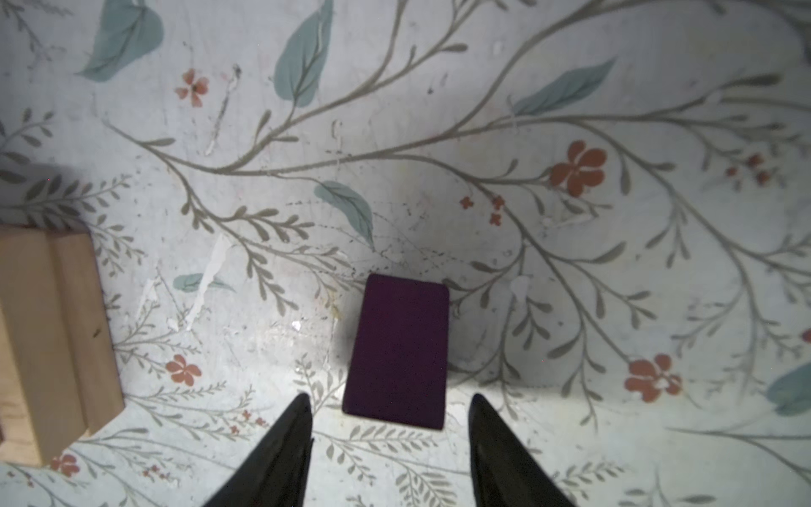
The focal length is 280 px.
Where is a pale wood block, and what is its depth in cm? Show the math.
Pixel: (72, 245)
Edge pixels: (69, 232), (106, 423)
Size in the image = √((106 − 69)² + (423 − 232)²) = 195 px
Real size ≈ 7.5 cm
Depth = focal length × real size / size in the image = 280 × 7.5 / 195 = 10.8 cm
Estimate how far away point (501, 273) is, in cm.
9.7
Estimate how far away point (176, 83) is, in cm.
9.3
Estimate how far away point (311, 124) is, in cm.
9.2
